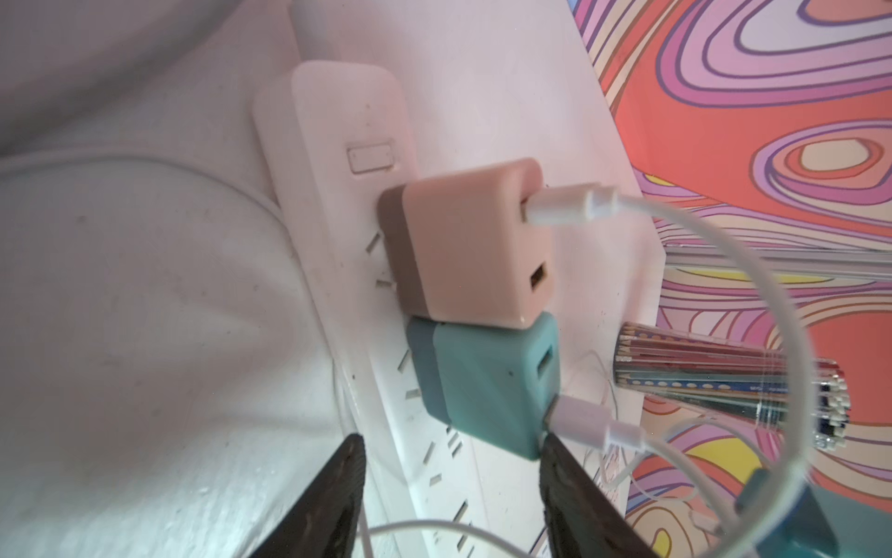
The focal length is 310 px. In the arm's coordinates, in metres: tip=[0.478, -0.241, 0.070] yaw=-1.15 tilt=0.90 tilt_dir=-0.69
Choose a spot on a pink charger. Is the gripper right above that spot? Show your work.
Pink charger: at (473, 247)
Going straight down, the gripper lands at: (394, 418)
Error right in the picture ≈ -0.001 m
Error up in the picture ≈ 0.059 m
Picture right, in the arm's axes = (cos(yaw), sin(yaw)) = (cos(-1.15), sin(-1.15)) = (0.408, -0.913)
Picture up, in the arm's axes = (-sin(yaw), cos(yaw)) = (0.913, 0.408)
Move = error right × picture right + error up × picture up = -0.001 × (0.408, -0.913) + 0.059 × (0.913, 0.408) = (0.053, 0.025) m
Target = tip + move = (0.478, -0.241) + (0.053, 0.025) = (0.531, -0.216) m
Length of the move = √(0.053² + 0.025²) = 0.059 m
Lined up (within 0.02 m)? 0.059 ≥ 0.02, so no
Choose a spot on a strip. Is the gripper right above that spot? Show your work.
Strip: at (337, 192)
Going straight down, the gripper lands at: (394, 418)
Error right in the picture ≈ -0.018 m
Error up in the picture ≈ 0.073 m
Picture right, in the arm's axes = (cos(yaw), sin(yaw)) = (cos(-1.15), sin(-1.15)) = (0.408, -0.913)
Picture up, in the arm's axes = (-sin(yaw), cos(yaw)) = (0.913, 0.408)
Move = error right × picture right + error up × picture up = -0.018 × (0.408, -0.913) + 0.073 × (0.913, 0.408) = (0.059, 0.046) m
Target = tip + move = (0.478, -0.241) + (0.059, 0.046) = (0.537, -0.195) m
Length of the move = √(0.059² + 0.046²) = 0.075 m
Lined up (within 0.02 m)? 0.075 ≥ 0.02, so no
